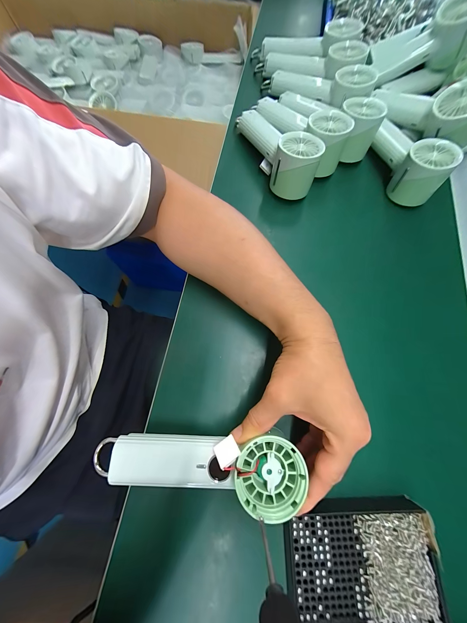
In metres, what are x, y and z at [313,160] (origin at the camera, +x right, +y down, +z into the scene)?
(0.103, -0.196, 0.270)

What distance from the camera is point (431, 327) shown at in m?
0.29

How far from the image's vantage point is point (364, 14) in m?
0.41

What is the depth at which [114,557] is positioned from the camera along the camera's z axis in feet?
0.74

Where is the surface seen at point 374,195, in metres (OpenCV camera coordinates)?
(0.236, -0.193, 0.348)

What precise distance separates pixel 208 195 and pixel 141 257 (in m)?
0.72

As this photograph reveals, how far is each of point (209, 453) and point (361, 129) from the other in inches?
17.91

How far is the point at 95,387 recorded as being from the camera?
37.4cm

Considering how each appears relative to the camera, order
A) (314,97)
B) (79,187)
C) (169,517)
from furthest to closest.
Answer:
(314,97), (169,517), (79,187)

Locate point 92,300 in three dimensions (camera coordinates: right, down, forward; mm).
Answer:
(-284, -22, 420)

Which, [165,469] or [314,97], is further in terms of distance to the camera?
[314,97]

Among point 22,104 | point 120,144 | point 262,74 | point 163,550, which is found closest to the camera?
point 22,104

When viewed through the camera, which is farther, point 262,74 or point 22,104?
point 262,74

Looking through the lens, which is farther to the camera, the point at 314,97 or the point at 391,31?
the point at 391,31

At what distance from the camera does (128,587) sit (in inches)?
8.19

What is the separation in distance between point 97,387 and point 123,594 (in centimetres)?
26.1

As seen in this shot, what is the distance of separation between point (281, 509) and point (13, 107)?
0.36 m

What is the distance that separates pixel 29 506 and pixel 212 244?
0.40 m

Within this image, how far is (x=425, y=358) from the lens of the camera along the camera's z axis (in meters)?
0.29

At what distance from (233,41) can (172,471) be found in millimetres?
975

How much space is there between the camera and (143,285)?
107.6 centimetres

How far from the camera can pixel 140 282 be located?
105.2 centimetres

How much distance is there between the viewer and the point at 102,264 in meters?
1.00
